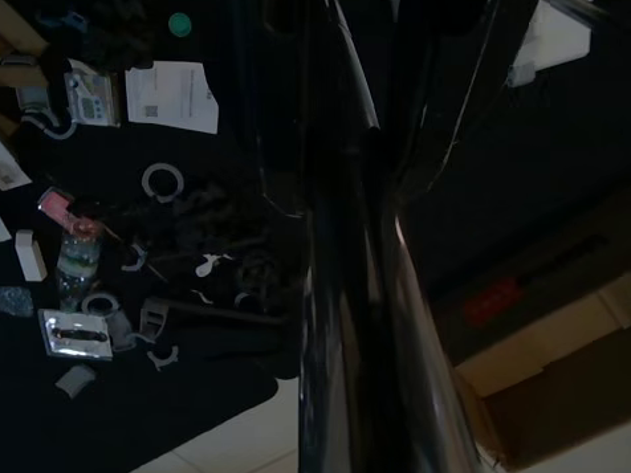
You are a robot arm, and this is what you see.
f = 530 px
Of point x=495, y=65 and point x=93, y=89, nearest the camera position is point x=495, y=65.
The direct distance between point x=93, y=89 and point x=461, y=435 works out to 30.3 inches.
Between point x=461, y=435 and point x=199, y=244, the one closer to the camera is point x=461, y=435.
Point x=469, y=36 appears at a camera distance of 2.6 inches.
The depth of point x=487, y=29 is 2.6 inches.
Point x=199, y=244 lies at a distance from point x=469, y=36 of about 30.6 inches.
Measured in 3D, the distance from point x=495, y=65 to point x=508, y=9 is 0.3 inches.
